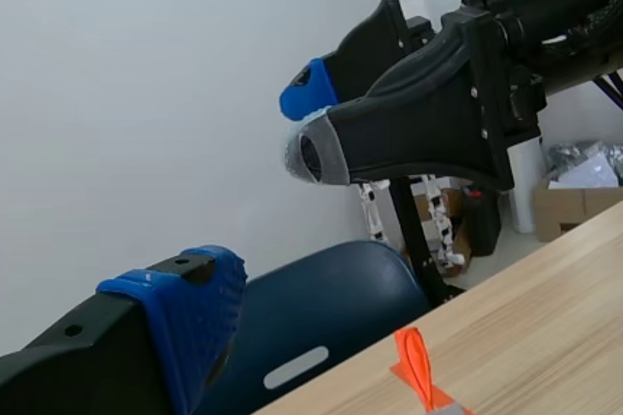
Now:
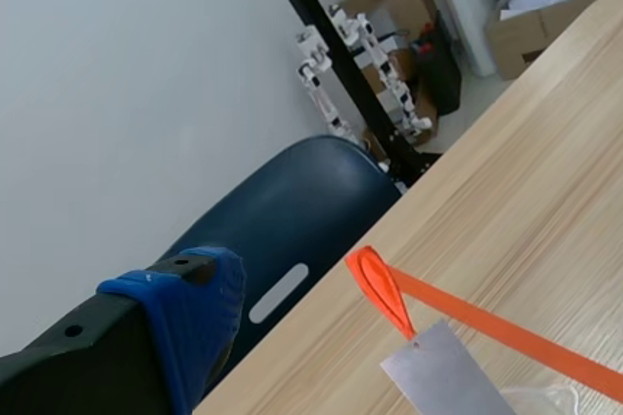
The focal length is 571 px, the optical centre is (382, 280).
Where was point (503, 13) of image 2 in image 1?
[552, 184]
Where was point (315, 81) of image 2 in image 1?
[371, 195]
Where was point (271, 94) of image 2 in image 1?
[329, 196]
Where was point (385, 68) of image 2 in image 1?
[435, 201]
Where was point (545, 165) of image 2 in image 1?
[563, 316]
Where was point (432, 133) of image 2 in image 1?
[463, 270]
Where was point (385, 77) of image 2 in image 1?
[433, 209]
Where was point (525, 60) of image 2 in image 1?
[561, 228]
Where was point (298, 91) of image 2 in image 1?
[351, 203]
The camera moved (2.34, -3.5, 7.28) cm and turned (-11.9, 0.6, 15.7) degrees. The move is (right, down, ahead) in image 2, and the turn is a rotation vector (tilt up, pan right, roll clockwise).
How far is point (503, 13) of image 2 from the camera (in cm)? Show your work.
In image 1: (552, 184)
Lens distortion: small
Corrected for the turn = (552, 184) rotated by (11.9, -0.6, -15.7) degrees = (506, 12)
Disparity in x = 506 - 503 = 3 px, too small to triangulate
Depth by eye ~ 231.8 cm
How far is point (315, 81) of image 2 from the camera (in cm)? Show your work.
In image 1: (371, 195)
Lens distortion: small
Corrected for the turn = (371, 195) rotated by (11.9, -0.6, -15.7) degrees = (324, 77)
Disparity in x = 324 - 315 = 9 px, too small to triangulate
Depth by eye ~ 189.4 cm
